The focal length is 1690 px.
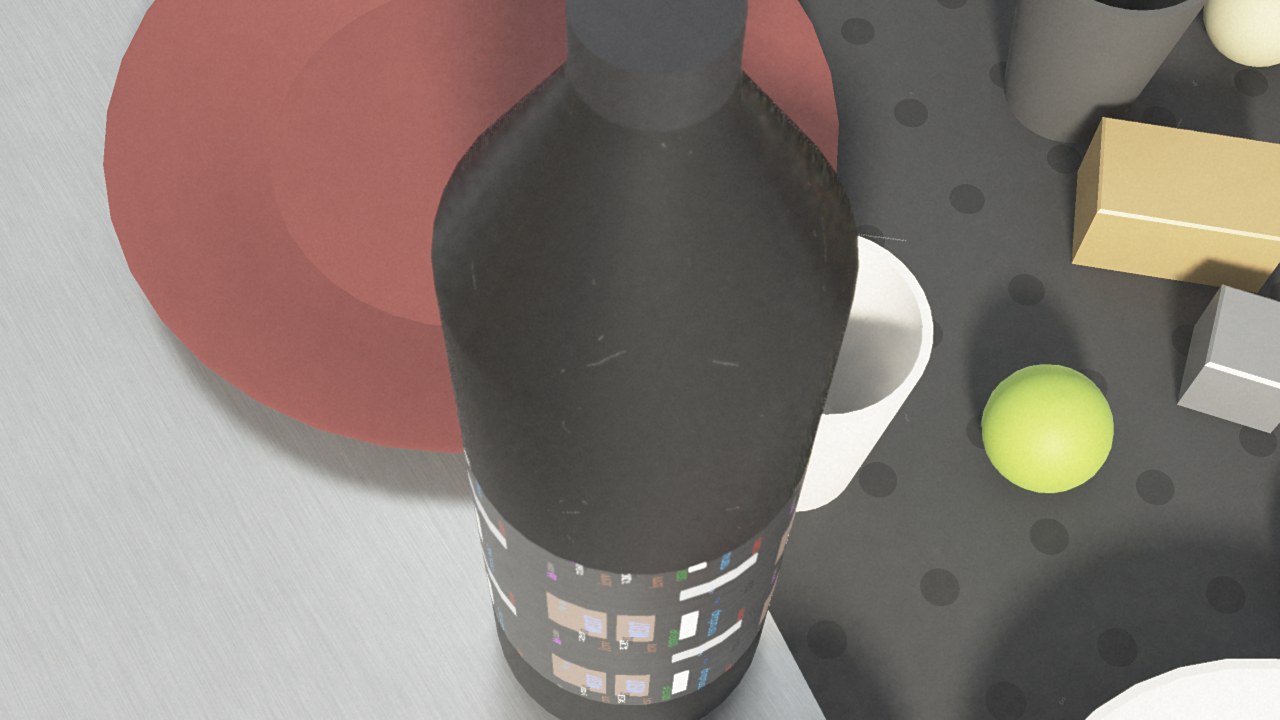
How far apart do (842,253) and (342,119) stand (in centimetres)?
34.0

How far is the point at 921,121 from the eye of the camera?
0.644 meters

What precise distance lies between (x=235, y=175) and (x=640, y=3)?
0.371 meters

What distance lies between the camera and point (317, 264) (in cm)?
60.6

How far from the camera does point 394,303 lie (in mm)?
599

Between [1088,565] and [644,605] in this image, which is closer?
[644,605]

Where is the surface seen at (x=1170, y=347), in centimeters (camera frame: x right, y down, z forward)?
(18.9, -0.4, 60.2)

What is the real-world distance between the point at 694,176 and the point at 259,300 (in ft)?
1.072

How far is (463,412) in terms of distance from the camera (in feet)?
1.231

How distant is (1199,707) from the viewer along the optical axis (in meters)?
0.513

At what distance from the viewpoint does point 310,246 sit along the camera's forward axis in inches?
23.97

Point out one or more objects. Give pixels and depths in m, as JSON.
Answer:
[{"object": "block", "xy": [1178, 205], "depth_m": 0.585}, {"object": "bottle", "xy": [640, 355], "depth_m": 0.316}]

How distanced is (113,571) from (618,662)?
0.635ft

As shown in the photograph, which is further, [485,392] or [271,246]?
[271,246]

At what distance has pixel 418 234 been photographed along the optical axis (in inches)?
24.10

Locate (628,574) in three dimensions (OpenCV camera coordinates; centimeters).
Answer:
(-0.3, 5.0, 39.7)

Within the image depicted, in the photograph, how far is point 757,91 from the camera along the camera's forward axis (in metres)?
0.313

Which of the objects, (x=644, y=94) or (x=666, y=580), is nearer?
(x=644, y=94)
